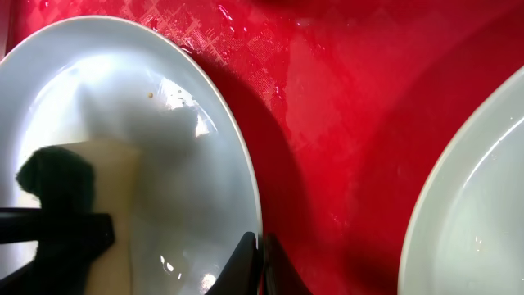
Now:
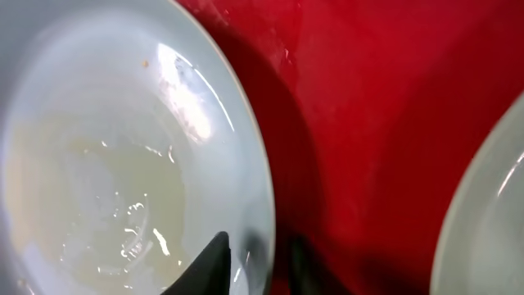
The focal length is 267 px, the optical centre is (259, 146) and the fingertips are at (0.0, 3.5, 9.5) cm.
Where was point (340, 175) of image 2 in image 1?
[323, 194]
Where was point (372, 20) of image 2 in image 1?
[349, 62]
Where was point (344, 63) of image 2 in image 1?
[325, 99]
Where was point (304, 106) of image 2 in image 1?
[290, 135]
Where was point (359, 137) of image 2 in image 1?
[339, 162]
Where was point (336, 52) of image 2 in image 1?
[318, 89]
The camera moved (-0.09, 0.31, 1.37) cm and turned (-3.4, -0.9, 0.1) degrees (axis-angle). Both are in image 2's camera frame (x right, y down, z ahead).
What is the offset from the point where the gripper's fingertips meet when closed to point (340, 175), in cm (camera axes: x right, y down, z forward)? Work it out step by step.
Same point in image 1: (323, 194)
Lens distortion: small
With the camera's turn undone = (323, 194) rotated by (3.4, 0.9, -0.1) degrees = (327, 178)
Disparity in x = 327 - 340 = -13 px
Pixels from centre = 327 - 259 = 68 px
Depth = (focal length * move right - pixels from centre * move ahead) / disparity = (267 * (-0.09) - 68 * 1.37) / (-13) = (-24.03 - 93.16) / (-13) = -117.19 / (-13) = 9.0 cm
Right of the camera = (x - centre x) * depth / focal length = (340 - 259) * 9.0 / 267 = 2.7 cm
Down from the camera = (y - centre y) * depth / focal length = (175 - 146) * 9.0 / 267 = 1.0 cm
Offset = (right, down, depth) - fingertips = (2.7, 1.0, 9.0) - (0.0, 3.5, 9.5) = (2.7, -2.5, -0.5) cm
Is that point where the fingertips would close? no
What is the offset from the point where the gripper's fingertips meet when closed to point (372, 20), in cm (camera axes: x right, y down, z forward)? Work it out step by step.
Same point in image 1: (349, 62)
Lens distortion: small
With the camera's turn undone = (349, 62) rotated by (3.4, 0.9, -0.1) degrees = (355, 44)
Disparity in y = 44 - 20 = 24 px
Pixels from centre = 44 - 146 = -102 px
Depth = (focal length * move down - pixels from centre * move ahead) / disparity = (267 * 0.31 - (-102) * 1.37) / 24 = (82.77 - (-139.74)) / 24 = 222.51 / 24 = 9.3 cm
Right of the camera = (x - centre x) * depth / focal length = (372 - 259) * 9.3 / 267 = 3.9 cm
Down from the camera = (y - centre y) * depth / focal length = (20 - 146) * 9.3 / 267 = -4.4 cm
Offset = (right, down, depth) - fingertips = (3.9, -4.4, 9.3) - (0.0, 3.5, 9.5) = (3.9, -7.9, -0.2) cm
Is that point where the fingertips would close? no
